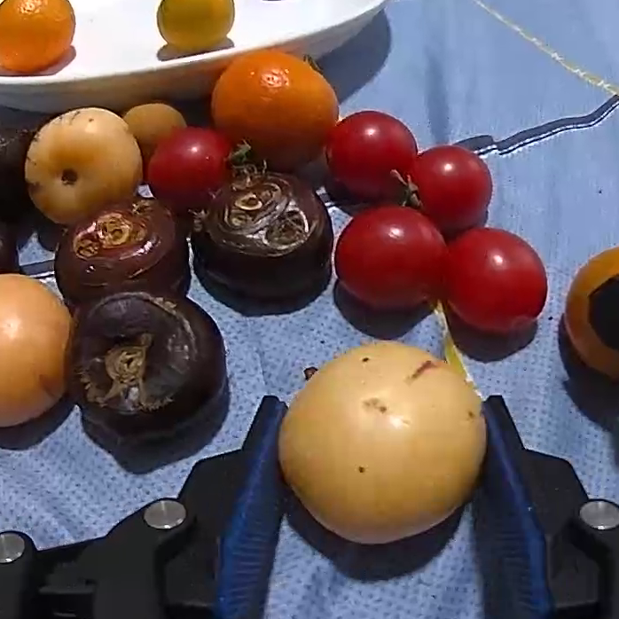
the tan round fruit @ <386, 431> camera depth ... 9.4 cm
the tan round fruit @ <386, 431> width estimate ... 4.0 cm
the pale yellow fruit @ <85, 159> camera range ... 15.0 cm
